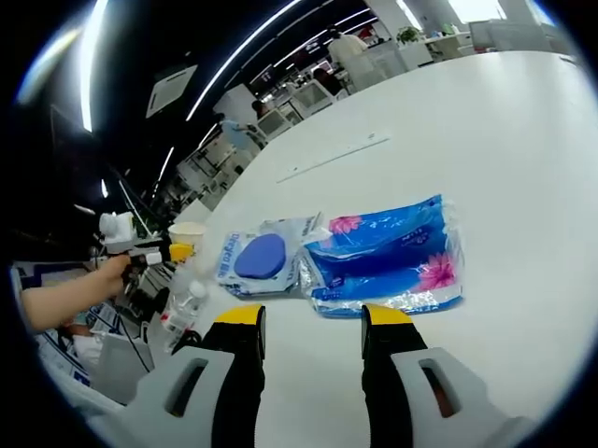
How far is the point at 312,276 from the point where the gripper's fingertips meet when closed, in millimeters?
50

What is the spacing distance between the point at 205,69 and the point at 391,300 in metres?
4.550

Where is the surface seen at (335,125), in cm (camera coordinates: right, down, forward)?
(7.9, -27.6, 53.8)

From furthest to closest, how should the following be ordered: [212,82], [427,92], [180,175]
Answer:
[180,175] → [212,82] → [427,92]

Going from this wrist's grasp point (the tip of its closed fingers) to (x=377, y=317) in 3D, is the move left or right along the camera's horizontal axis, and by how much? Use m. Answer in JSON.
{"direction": "right", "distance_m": 0.023}

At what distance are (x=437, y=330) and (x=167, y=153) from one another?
19.110 feet

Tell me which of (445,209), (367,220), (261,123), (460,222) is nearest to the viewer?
(445,209)

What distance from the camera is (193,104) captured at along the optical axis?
3657 millimetres

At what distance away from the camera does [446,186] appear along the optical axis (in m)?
0.170

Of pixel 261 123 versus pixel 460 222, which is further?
pixel 261 123

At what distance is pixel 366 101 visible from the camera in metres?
0.552

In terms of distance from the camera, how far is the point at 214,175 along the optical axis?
4.593 metres

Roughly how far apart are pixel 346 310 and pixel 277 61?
19.820 ft

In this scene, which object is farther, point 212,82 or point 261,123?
point 212,82

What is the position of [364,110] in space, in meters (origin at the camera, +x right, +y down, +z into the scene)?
(0.160, -0.310, 0.491)

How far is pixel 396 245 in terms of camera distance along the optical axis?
139 millimetres

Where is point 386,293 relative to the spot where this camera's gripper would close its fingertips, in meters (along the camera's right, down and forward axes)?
(0.050, 0.005, 0.013)

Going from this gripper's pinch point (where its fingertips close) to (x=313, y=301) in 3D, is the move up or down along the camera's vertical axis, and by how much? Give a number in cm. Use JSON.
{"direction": "down", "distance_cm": 2.0}

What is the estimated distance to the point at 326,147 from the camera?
445mm

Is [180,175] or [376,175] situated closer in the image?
[376,175]

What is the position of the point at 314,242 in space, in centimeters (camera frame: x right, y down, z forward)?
(0.5, 2.4, 19.2)

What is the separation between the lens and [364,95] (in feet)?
2.057

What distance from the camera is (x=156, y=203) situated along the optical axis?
13.830 ft

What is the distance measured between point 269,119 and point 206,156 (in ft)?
8.917

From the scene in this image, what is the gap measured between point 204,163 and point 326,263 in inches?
210.72

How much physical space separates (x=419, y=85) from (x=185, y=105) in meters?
4.911

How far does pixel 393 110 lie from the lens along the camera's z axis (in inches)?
14.79
